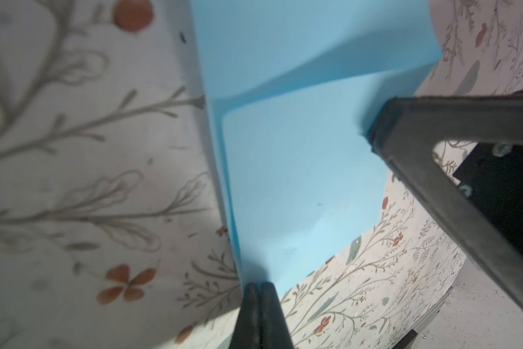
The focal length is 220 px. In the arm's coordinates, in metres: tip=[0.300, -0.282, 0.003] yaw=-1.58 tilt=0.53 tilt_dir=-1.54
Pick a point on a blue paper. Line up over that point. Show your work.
Blue paper: pixel (308, 51)
Going straight down, the gripper lands at: (255, 289)
Offset right in the image ≈ 0.016 m
Offset up in the image ≈ 0.089 m
Image right, in the arm's axes = (cos(yaw), sin(yaw)) = (cos(-1.58), sin(-1.58)) = (-0.009, -1.000)
Image up, in the arm's axes = (-sin(yaw), cos(yaw)) = (1.000, -0.009)
Move = offset right × image right + offset up × image up = 0.016 × (-0.009, -1.000) + 0.089 × (1.000, -0.009) = (0.089, -0.017) m
New position = tip + move = (0.300, -0.282) + (0.089, -0.017) = (0.389, -0.299) m
Length of the move = √(0.089² + (-0.017)²) = 0.091 m
Already lined up (within 0.02 m)? 0.091 ≥ 0.02, so no
